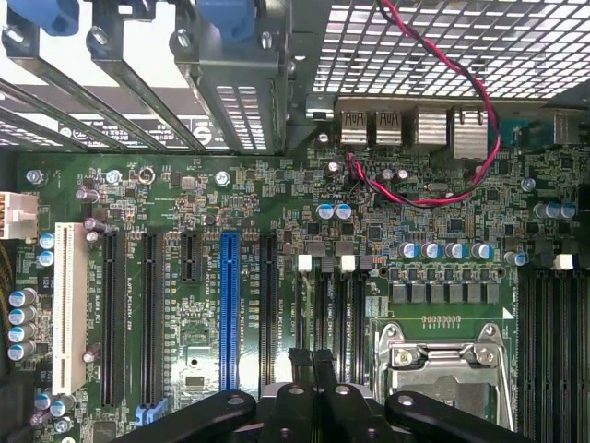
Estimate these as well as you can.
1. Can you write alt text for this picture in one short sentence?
A black gripper reaches over a green computer motherboard inside a metal case.
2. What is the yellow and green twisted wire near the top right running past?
The twisted wire is red and black, not yellow and green; it runs past the metal ports.
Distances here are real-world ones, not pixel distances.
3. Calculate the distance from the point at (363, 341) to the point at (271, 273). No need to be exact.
63 mm
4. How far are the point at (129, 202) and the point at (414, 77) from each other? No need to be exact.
155 mm
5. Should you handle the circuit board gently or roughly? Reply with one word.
Gently
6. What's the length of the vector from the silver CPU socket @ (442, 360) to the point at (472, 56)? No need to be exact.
150 mm
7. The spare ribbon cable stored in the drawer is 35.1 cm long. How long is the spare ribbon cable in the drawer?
35.1 cm
